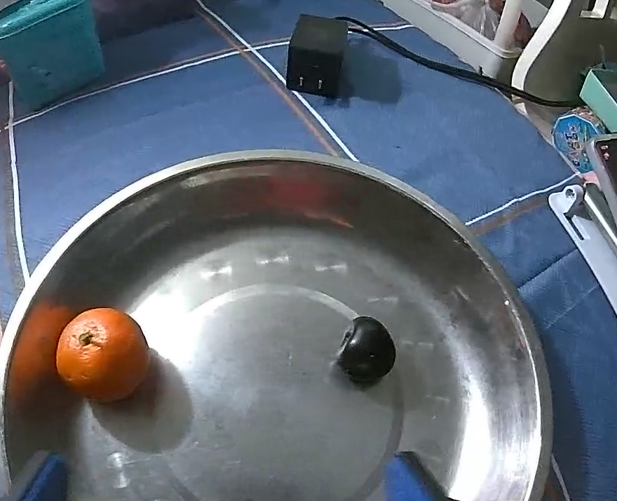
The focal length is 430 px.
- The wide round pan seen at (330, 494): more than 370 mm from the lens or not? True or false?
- False.
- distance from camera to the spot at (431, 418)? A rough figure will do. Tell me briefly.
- 178 mm, roughly.
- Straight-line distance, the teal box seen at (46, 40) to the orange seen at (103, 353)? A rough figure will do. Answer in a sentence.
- They're about 244 mm apart.
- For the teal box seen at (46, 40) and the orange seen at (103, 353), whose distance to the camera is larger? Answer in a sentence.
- I'd go with the teal box.
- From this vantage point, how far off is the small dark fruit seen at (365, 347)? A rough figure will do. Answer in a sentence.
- It's about 173 mm away.
